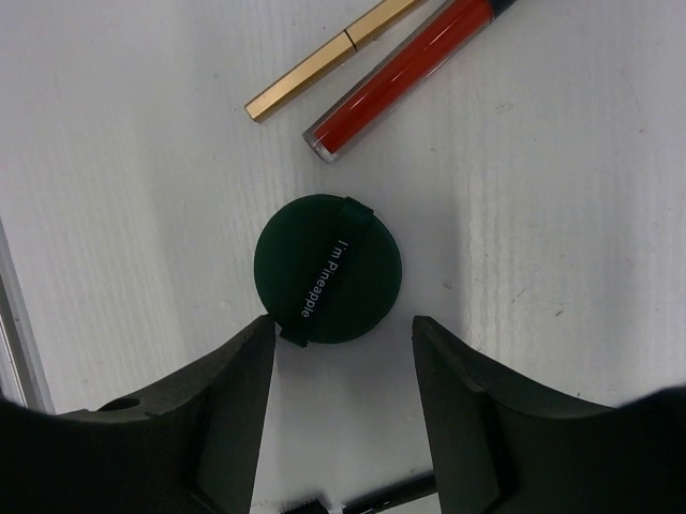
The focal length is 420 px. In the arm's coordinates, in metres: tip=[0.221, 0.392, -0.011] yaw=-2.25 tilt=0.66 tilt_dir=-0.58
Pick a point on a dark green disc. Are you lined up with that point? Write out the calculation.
Dark green disc: at (328, 268)
Spot straight below the gripper: (342, 326)
Error right in the picture ≈ -0.003 m
Error up in the picture ≈ 0.023 m
Picture right, in the arm's axes = (cos(yaw), sin(yaw)) = (cos(-2.25), sin(-2.25)) = (-0.628, -0.778)
Picture up, in the arm's axes = (-sin(yaw), cos(yaw)) = (0.778, -0.628)
Move = error right × picture right + error up × picture up = -0.003 × (-0.628, -0.778) + 0.023 × (0.778, -0.628) = (0.020, -0.012) m
Goal = tip + move = (0.221, 0.392) + (0.020, -0.012) = (0.241, 0.380) m
Length of the move = √(0.020² + (-0.012)²) = 0.023 m
Lined up (within 0.02 m)? 0.023 ≥ 0.02, so no
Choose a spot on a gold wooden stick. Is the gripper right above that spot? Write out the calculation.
Gold wooden stick: at (328, 59)
Spot straight below the gripper: (342, 326)
Error right in the picture ≈ -0.004 m
Error up in the picture ≈ 0.087 m
Picture right, in the arm's axes = (cos(yaw), sin(yaw)) = (cos(-2.25), sin(-2.25)) = (-0.628, -0.778)
Picture up, in the arm's axes = (-sin(yaw), cos(yaw)) = (0.778, -0.628)
Move = error right × picture right + error up × picture up = -0.004 × (-0.628, -0.778) + 0.087 × (0.778, -0.628) = (0.070, -0.052) m
Goal = tip + move = (0.221, 0.392) + (0.070, -0.052) = (0.291, 0.340) m
Length of the move = √(0.070² + (-0.052)²) = 0.087 m
Lined up (within 0.02 m)? 0.087 ≥ 0.02, so no
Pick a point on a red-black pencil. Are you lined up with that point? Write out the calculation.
Red-black pencil: at (413, 70)
Spot straight below the gripper: (342, 326)
Error right in the picture ≈ 0.023 m
Error up in the picture ≈ 0.083 m
Picture right, in the arm's axes = (cos(yaw), sin(yaw)) = (cos(-2.25), sin(-2.25)) = (-0.628, -0.778)
Picture up, in the arm's axes = (-sin(yaw), cos(yaw)) = (0.778, -0.628)
Move = error right × picture right + error up × picture up = 0.023 × (-0.628, -0.778) + 0.083 × (0.778, -0.628) = (0.050, -0.070) m
Goal = tip + move = (0.221, 0.392) + (0.050, -0.070) = (0.271, 0.322) m
Length of the move = √(0.050² + (-0.070)²) = 0.086 m
Lined up (within 0.02 m)? 0.086 ≥ 0.02, so no
